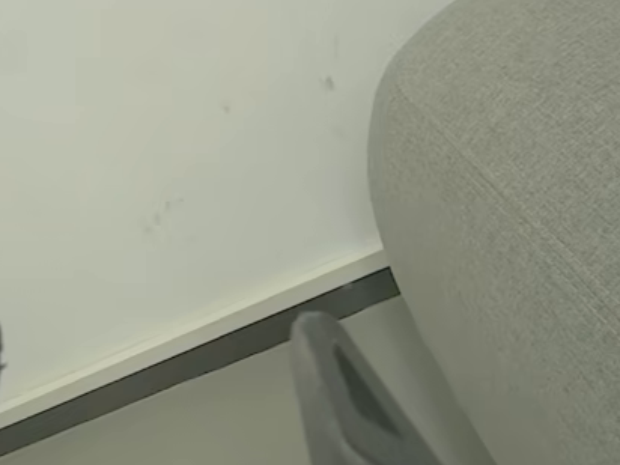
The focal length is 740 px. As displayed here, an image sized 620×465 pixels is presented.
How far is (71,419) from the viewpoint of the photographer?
799 mm

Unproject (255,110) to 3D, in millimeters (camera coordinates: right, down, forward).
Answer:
(-50, -107, 665)

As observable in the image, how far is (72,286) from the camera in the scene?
0.710 meters

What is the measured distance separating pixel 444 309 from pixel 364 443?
13.74 inches

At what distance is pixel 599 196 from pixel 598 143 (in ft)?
0.091

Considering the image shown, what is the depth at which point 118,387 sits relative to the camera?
791mm

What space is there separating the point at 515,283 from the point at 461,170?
0.078 m

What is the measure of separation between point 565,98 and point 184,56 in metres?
0.354

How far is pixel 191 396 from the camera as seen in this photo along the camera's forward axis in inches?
30.86

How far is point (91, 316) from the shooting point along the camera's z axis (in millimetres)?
732

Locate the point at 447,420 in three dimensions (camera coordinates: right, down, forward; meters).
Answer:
(0.117, 0.163, 0.647)

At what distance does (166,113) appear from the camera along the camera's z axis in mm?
649

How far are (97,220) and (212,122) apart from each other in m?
0.144

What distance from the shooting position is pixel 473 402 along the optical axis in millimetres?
441

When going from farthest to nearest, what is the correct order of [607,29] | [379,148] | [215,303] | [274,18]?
1. [215,303]
2. [274,18]
3. [379,148]
4. [607,29]

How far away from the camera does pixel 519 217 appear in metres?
0.348

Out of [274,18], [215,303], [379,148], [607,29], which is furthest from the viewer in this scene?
[215,303]

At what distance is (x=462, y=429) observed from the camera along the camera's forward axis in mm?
633

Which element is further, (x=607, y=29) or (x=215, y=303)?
(x=215, y=303)

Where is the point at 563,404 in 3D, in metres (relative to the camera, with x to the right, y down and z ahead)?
(0.100, 0.069, 0.308)

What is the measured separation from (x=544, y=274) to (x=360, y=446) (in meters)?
0.256

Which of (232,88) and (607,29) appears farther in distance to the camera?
(232,88)

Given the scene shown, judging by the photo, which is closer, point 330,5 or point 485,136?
point 485,136
